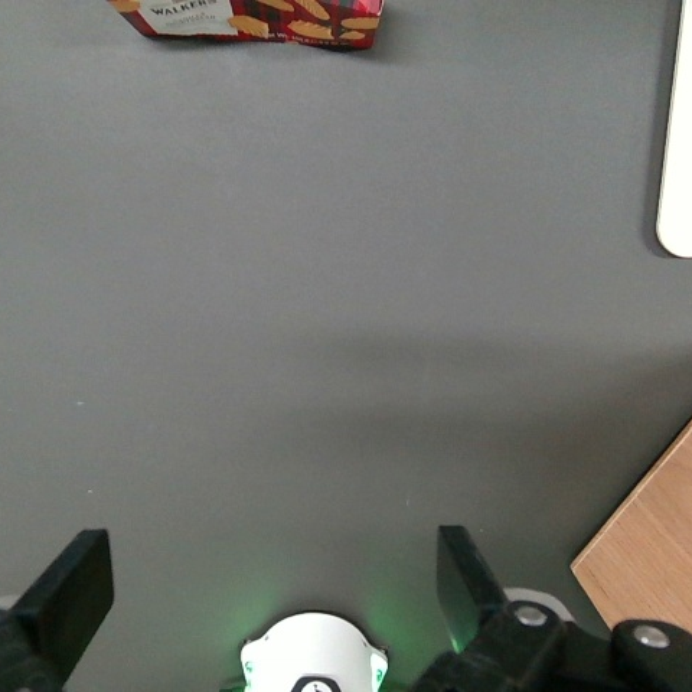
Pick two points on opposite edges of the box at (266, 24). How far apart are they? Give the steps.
Actual span ~ 21.0 cm
Endpoints: (131, 24), (376, 24)
Span in the image = 376 - 131 = 245 px
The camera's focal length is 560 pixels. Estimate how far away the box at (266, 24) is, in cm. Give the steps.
Distance = focal length * actual span / span in the image = 560 * 21.0 / 245 = 48.0 cm
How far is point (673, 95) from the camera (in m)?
0.513
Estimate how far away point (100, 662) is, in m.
0.733
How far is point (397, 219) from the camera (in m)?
0.553
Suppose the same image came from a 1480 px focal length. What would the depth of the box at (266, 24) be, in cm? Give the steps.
Distance = focal length * actual span / span in the image = 1480 * 21.0 / 245 = 126.9 cm
